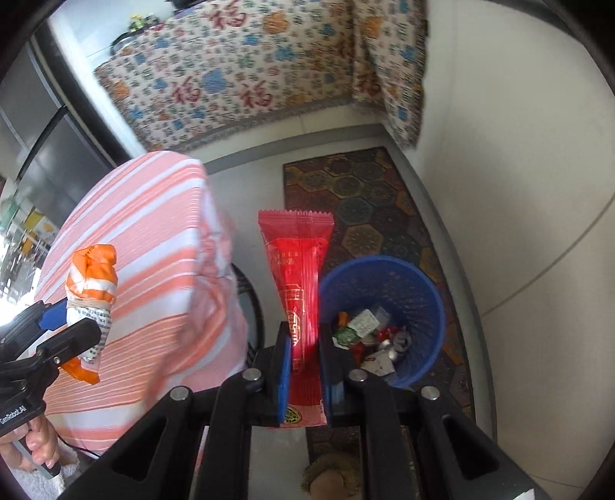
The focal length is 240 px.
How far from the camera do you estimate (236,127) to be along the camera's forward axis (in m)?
0.853

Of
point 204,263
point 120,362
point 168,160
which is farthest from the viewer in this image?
point 168,160

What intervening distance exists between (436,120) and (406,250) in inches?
16.70

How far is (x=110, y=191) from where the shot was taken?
0.398 meters

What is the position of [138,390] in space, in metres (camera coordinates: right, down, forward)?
(-0.199, 0.153, 0.202)

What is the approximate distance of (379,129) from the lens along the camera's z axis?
945 mm

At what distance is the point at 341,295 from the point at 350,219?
38.1 centimetres

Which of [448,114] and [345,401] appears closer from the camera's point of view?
[345,401]

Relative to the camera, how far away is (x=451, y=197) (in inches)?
21.57

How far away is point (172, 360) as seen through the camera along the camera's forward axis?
0.797ft

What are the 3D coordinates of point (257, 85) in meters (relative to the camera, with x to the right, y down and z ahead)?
(-0.174, -0.672, 0.694)

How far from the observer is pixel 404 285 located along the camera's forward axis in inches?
19.18

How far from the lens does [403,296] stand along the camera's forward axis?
1.716 ft

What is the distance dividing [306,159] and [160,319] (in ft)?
3.171

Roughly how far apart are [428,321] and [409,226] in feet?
1.400

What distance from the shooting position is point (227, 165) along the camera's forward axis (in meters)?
1.058

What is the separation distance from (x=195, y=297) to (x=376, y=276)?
371 mm

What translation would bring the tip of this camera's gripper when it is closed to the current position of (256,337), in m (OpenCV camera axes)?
(-0.145, 0.189, 0.559)

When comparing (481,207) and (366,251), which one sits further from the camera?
(366,251)

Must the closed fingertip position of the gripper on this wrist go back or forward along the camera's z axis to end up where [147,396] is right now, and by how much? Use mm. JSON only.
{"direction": "forward", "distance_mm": 72}

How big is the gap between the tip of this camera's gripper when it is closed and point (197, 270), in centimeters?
21.2

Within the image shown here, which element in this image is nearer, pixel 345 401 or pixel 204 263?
pixel 345 401

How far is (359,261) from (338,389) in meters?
0.398

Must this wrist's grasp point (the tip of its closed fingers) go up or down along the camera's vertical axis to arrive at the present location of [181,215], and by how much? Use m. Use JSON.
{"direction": "up", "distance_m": 0.105}

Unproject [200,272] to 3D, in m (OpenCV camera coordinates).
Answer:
(-0.142, 0.011, 0.301)

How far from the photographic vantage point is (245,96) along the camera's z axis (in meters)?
0.727

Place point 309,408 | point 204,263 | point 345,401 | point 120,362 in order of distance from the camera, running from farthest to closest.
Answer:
point 204,263
point 120,362
point 309,408
point 345,401
